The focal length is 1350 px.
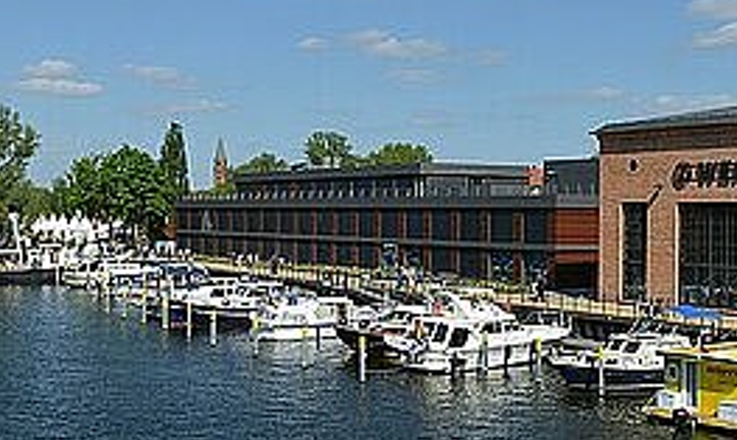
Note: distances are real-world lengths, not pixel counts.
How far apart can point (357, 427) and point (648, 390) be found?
1402cm

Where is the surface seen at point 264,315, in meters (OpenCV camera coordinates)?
(-6.05, 5.55, 78.62)

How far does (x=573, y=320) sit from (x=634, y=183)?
9408 millimetres

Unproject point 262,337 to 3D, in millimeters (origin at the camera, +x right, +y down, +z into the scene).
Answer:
(-6072, 6701, 76879)

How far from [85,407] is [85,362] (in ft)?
49.3

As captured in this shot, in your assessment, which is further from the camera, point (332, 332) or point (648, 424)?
point (332, 332)

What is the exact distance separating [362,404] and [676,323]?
19448 millimetres

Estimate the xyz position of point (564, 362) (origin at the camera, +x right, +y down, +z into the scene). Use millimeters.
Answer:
(8158, 5958, 56758)

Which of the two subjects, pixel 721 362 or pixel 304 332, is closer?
pixel 721 362

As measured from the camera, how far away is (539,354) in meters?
65.4

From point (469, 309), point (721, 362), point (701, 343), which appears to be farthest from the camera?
point (469, 309)

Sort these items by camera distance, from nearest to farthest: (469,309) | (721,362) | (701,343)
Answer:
(721,362), (701,343), (469,309)

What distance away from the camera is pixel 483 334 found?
63.1 m

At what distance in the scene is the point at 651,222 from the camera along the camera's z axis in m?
73.9

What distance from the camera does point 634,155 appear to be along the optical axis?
247 feet

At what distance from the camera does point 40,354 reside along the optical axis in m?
71.1

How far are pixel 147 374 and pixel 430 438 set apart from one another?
21051 mm

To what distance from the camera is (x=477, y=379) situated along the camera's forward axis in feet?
199

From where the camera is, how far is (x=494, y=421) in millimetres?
49577

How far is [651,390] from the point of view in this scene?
56.0 m

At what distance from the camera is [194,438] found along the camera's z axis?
151 feet

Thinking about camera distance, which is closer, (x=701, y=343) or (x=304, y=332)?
(x=701, y=343)

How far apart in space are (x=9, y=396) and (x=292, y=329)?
24.0 m
